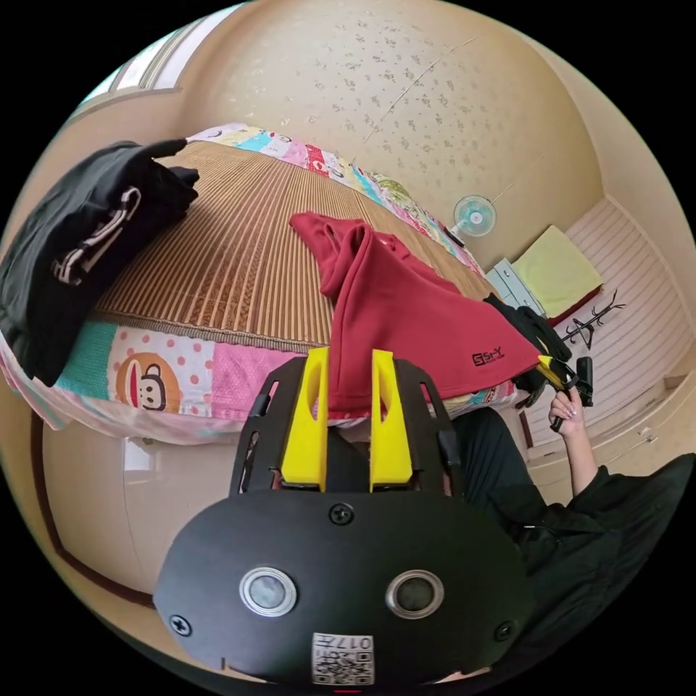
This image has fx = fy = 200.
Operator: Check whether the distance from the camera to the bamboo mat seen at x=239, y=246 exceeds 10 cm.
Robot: Yes.
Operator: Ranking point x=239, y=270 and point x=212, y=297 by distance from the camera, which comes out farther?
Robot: point x=239, y=270
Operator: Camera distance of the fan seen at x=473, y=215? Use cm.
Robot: 125.2
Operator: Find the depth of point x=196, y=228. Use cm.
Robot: 22.4
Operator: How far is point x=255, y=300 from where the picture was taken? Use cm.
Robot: 22.6
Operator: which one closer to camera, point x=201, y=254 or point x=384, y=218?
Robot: point x=201, y=254
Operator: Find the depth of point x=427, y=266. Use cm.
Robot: 60.3
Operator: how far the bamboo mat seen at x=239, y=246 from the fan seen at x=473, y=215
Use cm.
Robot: 181.3
